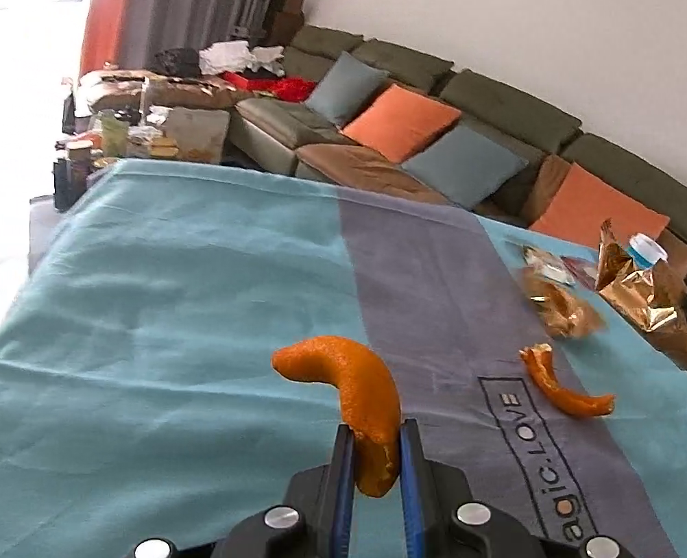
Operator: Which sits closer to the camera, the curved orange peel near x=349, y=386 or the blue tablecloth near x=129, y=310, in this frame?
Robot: the curved orange peel
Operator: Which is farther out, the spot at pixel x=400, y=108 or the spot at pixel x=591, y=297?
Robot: the spot at pixel x=400, y=108
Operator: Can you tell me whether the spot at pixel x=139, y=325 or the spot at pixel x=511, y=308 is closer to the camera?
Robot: the spot at pixel x=139, y=325
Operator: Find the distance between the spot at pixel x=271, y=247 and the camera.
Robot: about 288 mm
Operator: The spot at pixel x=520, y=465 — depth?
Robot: about 187 mm
